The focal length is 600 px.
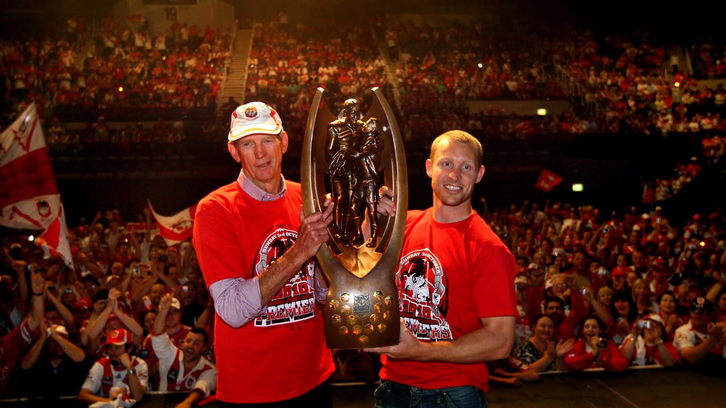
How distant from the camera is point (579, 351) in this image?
5.16 meters

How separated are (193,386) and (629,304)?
4205mm

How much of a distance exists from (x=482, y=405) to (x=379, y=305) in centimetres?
63

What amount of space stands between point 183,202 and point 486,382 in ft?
35.8

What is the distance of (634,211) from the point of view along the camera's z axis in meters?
11.7

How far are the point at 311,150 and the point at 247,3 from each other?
21.7 m

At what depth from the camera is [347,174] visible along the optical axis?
2293 millimetres

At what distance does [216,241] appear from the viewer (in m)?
2.25

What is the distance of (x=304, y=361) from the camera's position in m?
2.39

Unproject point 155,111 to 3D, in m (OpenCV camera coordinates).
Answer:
(-5.25, -2.33, 15.08)

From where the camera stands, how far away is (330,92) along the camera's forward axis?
1614cm

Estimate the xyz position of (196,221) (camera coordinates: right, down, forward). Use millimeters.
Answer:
(-635, 66, 2277)

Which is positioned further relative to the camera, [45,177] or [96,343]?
[45,177]

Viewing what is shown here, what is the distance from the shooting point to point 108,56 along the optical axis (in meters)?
19.1

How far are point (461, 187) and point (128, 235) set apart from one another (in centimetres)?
800

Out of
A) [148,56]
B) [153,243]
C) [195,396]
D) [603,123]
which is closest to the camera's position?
[195,396]

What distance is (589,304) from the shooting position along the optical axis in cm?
594

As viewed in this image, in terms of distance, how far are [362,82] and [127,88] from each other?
22.7 feet

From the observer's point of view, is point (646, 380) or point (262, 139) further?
point (646, 380)

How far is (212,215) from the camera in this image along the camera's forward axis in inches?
90.6

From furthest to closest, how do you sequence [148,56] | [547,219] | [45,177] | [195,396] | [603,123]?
[148,56]
[603,123]
[547,219]
[45,177]
[195,396]

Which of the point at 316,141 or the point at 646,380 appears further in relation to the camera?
the point at 646,380

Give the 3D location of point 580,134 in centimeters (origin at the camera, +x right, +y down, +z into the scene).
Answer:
(507, -163, 1390)
